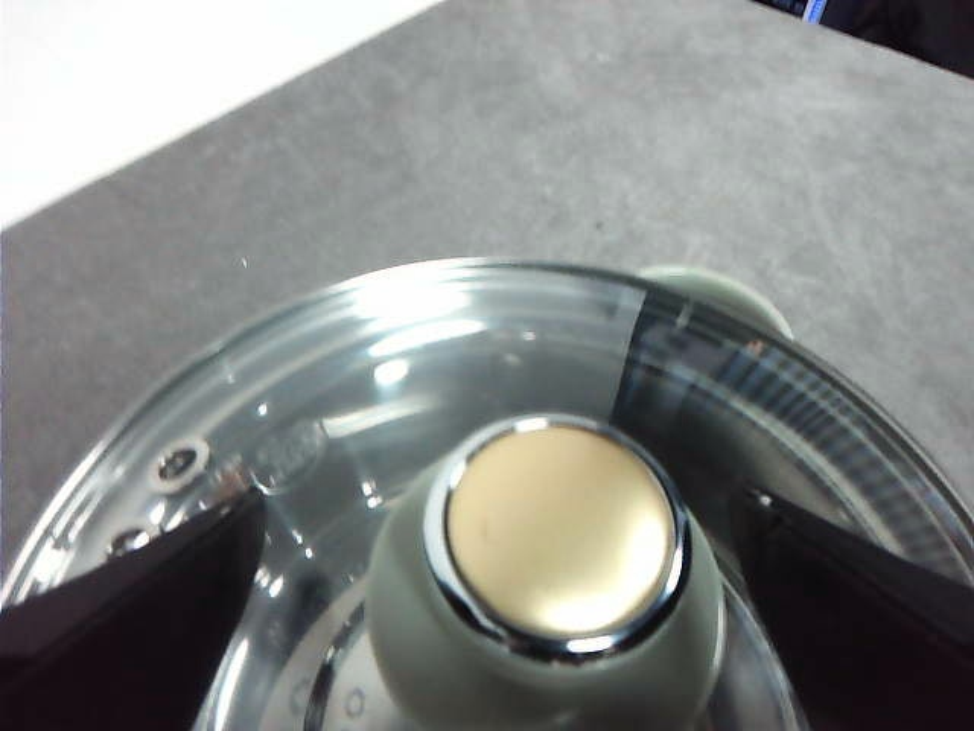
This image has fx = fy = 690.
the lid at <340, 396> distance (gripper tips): 0.092 m.
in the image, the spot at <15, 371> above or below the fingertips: Above.
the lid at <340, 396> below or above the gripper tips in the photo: Above.
